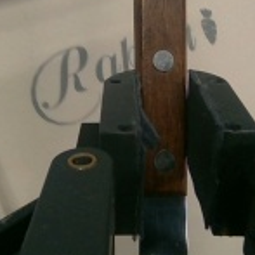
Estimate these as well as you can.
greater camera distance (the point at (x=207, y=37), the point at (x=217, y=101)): point at (x=207, y=37)
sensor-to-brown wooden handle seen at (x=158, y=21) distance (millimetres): 92
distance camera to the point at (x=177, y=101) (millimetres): 96
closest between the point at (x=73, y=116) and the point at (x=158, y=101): point at (x=158, y=101)
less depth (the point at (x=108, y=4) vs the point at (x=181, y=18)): point at (x=181, y=18)
